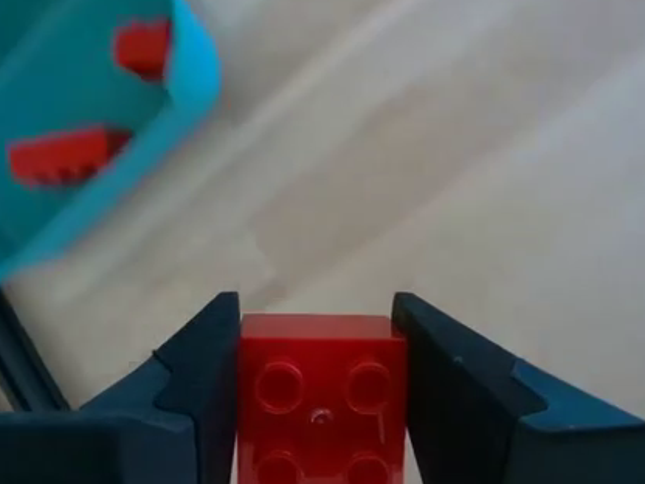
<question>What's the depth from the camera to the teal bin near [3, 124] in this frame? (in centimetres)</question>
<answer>Approximately 30.6 centimetres.</answer>
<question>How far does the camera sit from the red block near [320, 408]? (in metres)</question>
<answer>Somewhere near 0.089 metres.</answer>
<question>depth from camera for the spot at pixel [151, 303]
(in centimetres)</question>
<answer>Looks like 29.2 centimetres.</answer>
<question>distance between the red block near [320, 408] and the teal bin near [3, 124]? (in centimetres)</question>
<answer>It's about 31.8 centimetres.</answer>
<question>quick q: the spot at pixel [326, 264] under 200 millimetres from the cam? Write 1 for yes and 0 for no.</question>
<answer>0</answer>
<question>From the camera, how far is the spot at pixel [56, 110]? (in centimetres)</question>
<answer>29.8 centimetres, roughly.</answer>
